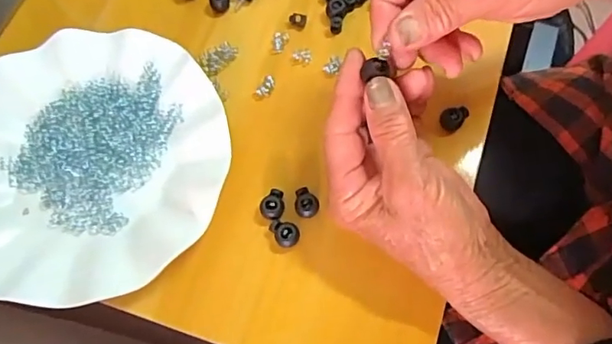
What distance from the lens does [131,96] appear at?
34.5cm

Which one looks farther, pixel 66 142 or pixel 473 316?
pixel 66 142

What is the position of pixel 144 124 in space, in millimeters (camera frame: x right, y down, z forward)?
(-109, -32, 340)

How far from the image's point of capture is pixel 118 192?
12.90 inches

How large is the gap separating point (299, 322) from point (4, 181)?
0.700 ft

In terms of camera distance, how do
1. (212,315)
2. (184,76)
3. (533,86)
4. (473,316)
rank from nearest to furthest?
(473,316)
(212,315)
(184,76)
(533,86)

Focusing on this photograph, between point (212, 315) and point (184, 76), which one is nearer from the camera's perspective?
point (212, 315)

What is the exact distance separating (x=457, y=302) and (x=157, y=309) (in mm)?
180

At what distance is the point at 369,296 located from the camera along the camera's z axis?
1.003ft

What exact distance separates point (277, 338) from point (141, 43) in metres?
0.216

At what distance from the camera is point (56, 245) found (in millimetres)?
315

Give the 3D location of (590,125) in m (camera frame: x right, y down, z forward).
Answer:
(0.229, -0.037, 0.401)

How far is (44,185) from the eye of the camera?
32.9 centimetres

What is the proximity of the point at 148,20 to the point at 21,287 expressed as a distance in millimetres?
212

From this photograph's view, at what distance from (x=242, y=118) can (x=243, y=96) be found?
17 mm

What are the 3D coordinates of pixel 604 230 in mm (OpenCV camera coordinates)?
(218, 43, 361)

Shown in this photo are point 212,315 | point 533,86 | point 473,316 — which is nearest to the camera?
point 473,316

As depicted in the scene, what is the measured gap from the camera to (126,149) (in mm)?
335

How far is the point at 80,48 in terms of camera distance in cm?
34.9

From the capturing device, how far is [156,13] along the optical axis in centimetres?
38.8

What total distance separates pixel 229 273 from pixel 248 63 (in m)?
0.152

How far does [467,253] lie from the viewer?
0.864 feet

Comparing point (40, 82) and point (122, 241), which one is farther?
point (40, 82)
